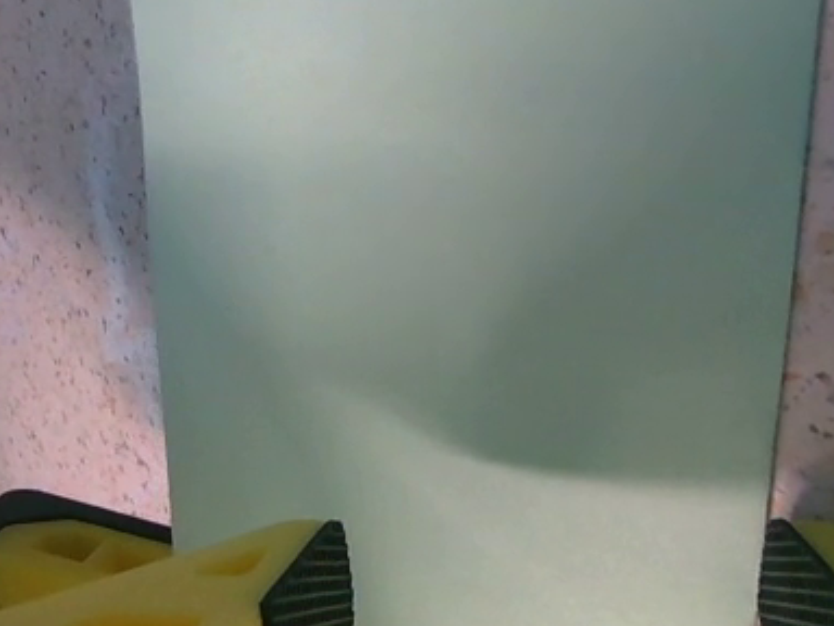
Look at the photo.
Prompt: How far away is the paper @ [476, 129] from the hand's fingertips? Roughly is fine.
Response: approx. 2 inches

